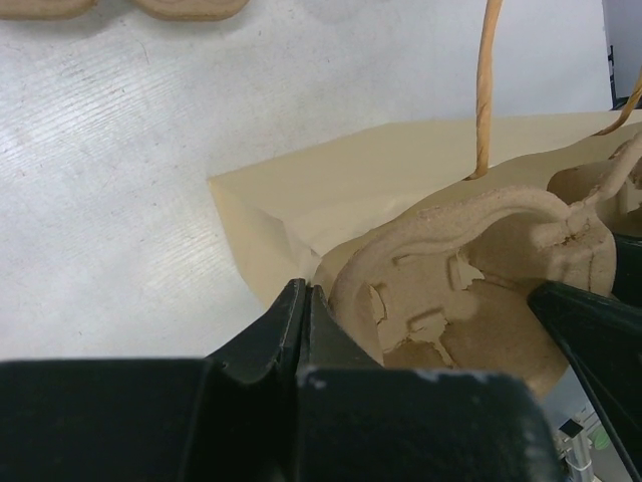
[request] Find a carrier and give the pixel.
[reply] (471, 291)
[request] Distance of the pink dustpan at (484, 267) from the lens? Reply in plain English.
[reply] I can't see the pink dustpan here.
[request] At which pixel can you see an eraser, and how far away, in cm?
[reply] The camera can't see the eraser from here.
